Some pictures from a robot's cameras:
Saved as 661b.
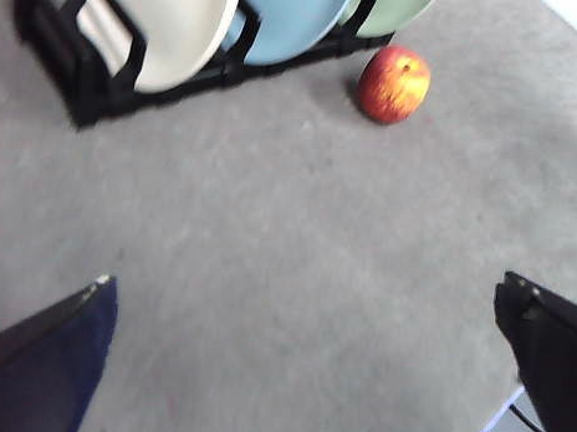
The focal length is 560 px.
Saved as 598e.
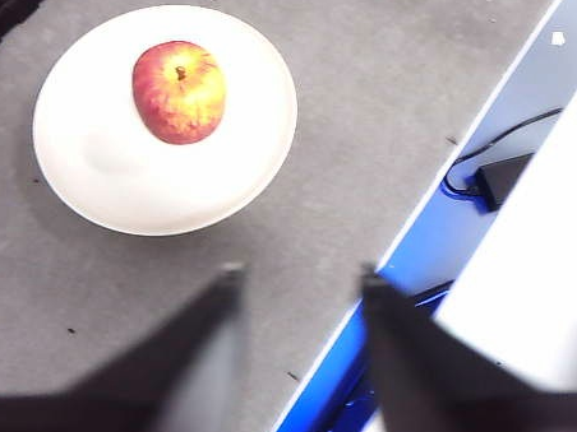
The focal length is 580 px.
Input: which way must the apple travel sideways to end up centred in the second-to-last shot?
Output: Left.
